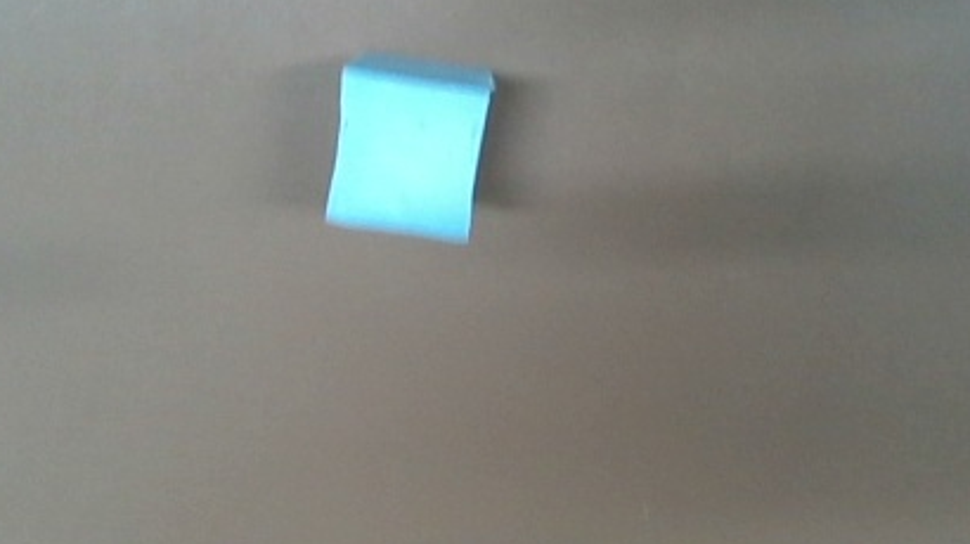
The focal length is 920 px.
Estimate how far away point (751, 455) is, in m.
0.464
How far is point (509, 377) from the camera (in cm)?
45.2
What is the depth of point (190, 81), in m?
0.406
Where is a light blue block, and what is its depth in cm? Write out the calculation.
Position in the image: (410, 114)
Opposite edges: (339, 137), (479, 157)
Apparent size = sqrt((479 - 339)^2 + (157 - 137)^2) = 141 px
True size ≈ 5.5 cm
Depth = focal length * true size / apparent size = 920 * 5.5 / 141 = 35.9 cm
